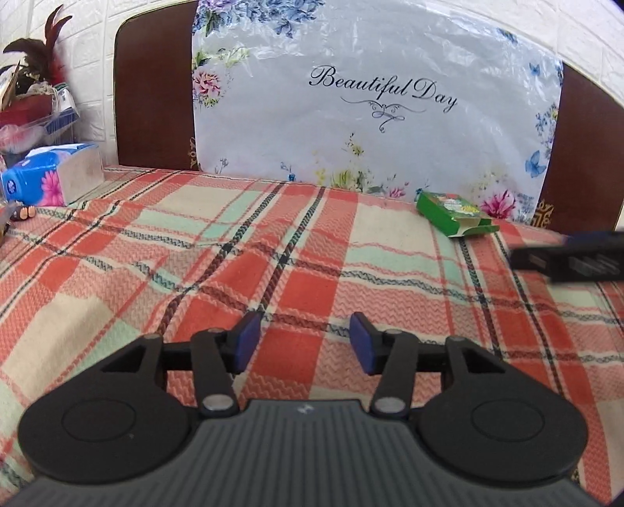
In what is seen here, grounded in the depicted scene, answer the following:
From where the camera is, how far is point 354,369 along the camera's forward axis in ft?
0.430

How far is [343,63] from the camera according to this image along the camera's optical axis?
261 mm

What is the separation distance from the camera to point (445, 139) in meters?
0.281

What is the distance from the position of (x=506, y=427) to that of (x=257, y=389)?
10.3 cm

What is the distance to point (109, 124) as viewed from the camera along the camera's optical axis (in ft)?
1.178

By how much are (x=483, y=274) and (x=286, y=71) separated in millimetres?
280

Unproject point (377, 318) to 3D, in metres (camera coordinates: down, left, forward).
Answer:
(0.039, -0.042, 0.160)

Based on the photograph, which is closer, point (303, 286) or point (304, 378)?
point (304, 378)

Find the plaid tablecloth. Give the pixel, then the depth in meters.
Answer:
[273, 254], 0.198 meters

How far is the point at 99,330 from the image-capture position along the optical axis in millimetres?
126

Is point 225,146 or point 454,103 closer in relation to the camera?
point 454,103

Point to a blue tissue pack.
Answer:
[51,178]

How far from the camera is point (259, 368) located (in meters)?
0.129

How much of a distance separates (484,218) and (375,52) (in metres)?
0.203

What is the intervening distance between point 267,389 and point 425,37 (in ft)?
1.117

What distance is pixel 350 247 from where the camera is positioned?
0.215 meters

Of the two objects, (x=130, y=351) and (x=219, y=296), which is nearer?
(x=130, y=351)

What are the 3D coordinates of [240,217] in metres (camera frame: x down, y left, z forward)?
(-0.028, 0.053, 0.242)

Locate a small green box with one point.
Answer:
(454, 218)

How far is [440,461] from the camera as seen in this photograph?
1.57 inches
